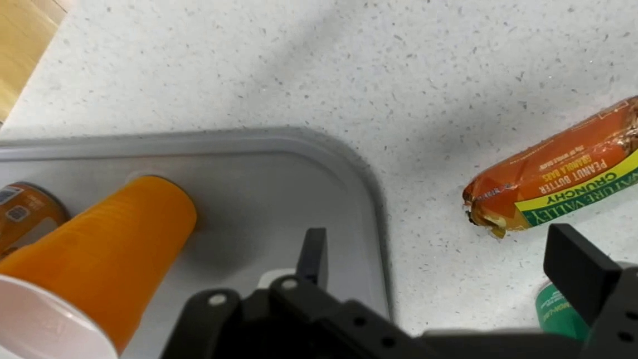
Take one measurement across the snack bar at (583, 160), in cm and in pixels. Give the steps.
Real span ≈ 4.3 cm
Edges: (570, 127), (600, 199)
Apparent span = sqrt((600 - 570)^2 + (199 - 127)^2) = 78 px
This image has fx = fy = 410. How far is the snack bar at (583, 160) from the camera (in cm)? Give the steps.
Distance = focal length * real span / apparent span = 410 * 4.3 / 78 = 22.6 cm
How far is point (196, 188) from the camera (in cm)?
30.3
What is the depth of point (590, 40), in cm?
20.2
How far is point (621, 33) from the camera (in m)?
0.20
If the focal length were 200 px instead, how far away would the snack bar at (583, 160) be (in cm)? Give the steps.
Distance = focal length * real span / apparent span = 200 * 4.3 / 78 = 11.0 cm
